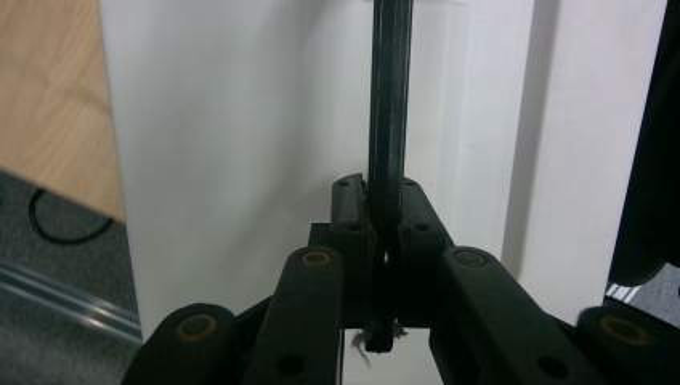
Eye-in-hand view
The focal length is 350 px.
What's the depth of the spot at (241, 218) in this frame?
From the viewpoint of this photo, the spot at (241, 218) is 0.182 metres away.
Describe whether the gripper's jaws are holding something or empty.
The gripper appears to be holding a long, thin bar between its jaws.
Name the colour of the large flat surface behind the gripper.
White or light grey
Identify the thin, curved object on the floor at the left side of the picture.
It looks like a cable.
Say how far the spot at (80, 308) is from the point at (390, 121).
The distance from the spot at (80, 308) to the point at (390, 121) is 1.170 metres.
